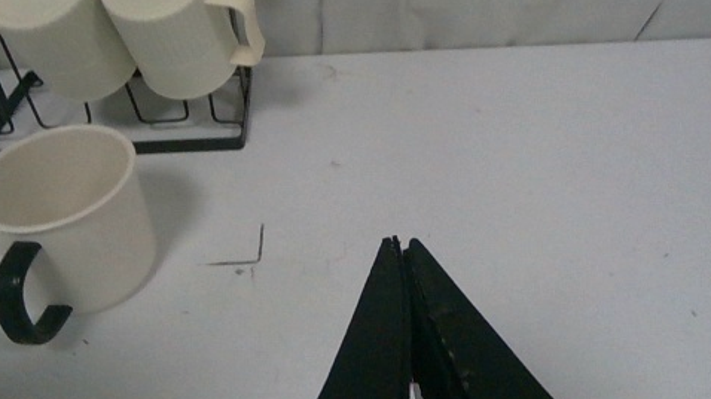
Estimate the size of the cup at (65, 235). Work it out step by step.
Actual size ≈ 11.6 cm
Endpoints: (41, 133), (83, 311)
Size in the image = √((83 - 41)² + (311 - 133)²) = 183 px
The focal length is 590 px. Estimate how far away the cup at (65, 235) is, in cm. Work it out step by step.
Depth = focal length × actual size / size in the image = 590 × 11.6 / 183 = 37.4 cm
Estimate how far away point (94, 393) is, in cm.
33.3
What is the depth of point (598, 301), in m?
0.38
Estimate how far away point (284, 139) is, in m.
0.53
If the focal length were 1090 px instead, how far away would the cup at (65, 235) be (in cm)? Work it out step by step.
Depth = focal length × actual size / size in the image = 1090 × 11.6 / 183 = 69.1 cm
